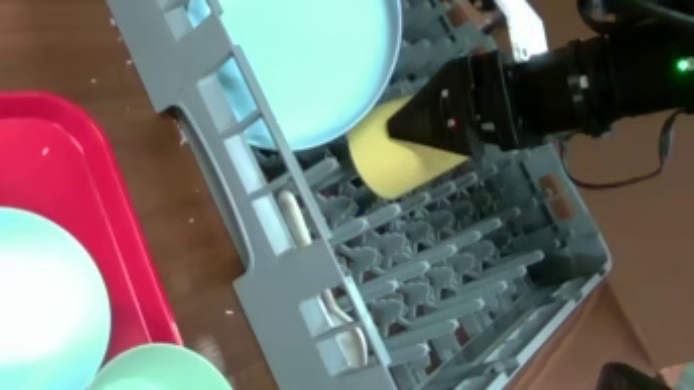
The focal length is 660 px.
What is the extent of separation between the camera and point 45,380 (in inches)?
14.05

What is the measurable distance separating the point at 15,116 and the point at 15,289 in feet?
0.424

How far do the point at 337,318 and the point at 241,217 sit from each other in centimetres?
10.6

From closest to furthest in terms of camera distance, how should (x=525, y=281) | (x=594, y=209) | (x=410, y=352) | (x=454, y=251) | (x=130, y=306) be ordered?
(x=130, y=306) → (x=410, y=352) → (x=454, y=251) → (x=525, y=281) → (x=594, y=209)

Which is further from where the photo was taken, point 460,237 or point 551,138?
point 460,237

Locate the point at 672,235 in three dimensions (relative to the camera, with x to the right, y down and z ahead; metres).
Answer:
(0.472, 0.058, 1.009)

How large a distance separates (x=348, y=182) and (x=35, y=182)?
0.991 feet

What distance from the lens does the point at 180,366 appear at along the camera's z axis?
1.333 ft

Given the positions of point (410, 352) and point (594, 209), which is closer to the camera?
point (410, 352)

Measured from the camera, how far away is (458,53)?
88.9cm

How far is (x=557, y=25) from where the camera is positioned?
1030 mm

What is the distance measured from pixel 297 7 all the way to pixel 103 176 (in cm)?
20.0

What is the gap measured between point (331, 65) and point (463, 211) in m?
0.343

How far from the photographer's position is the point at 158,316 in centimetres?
44.2

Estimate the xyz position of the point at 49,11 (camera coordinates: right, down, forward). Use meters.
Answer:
(-0.236, -0.146, 0.491)

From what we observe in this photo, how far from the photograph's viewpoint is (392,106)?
0.526m

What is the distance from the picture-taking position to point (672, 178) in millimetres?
992

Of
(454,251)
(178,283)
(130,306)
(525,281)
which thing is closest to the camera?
(130,306)

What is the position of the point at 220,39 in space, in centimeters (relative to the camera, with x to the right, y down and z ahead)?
(-9.5, -11.7, 48.1)

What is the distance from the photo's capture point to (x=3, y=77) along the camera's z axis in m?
0.439

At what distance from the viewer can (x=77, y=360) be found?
1.189 feet

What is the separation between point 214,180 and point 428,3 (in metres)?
0.496

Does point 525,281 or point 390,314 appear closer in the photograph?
point 390,314
